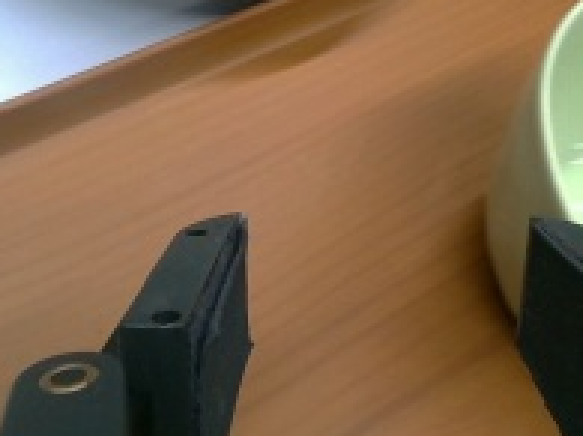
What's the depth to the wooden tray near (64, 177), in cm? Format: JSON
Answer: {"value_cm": 18}
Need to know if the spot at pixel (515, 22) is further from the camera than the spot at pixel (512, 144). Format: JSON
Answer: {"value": true}
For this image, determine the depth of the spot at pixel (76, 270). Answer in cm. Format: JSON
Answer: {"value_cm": 17}
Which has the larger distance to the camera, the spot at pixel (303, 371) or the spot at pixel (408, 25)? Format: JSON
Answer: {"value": "spot at pixel (408, 25)"}
